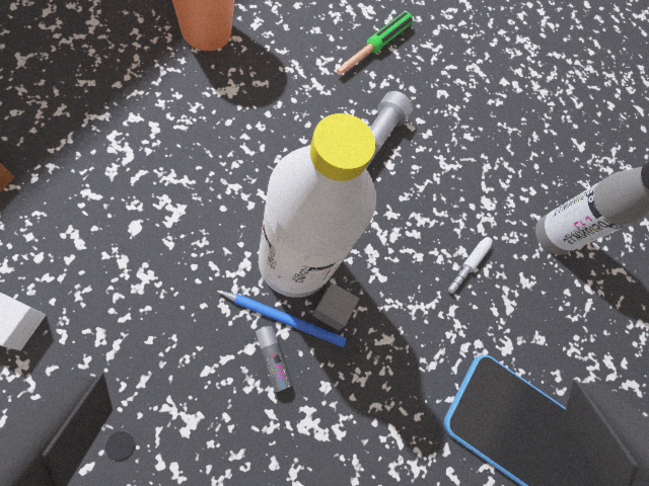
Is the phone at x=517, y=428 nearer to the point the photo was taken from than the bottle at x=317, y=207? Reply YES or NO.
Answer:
NO
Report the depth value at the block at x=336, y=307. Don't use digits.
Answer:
three hundred seventy-one millimetres
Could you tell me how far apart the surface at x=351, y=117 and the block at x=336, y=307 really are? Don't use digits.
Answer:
one hundred eighty-four millimetres
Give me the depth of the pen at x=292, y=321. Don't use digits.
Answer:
three hundred seventy-nine millimetres
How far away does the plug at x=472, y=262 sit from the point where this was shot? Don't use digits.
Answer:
four hundred twenty-two millimetres
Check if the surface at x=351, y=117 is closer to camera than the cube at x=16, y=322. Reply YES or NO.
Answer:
YES
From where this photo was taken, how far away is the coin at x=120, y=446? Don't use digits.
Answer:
three hundred thirty-four millimetres
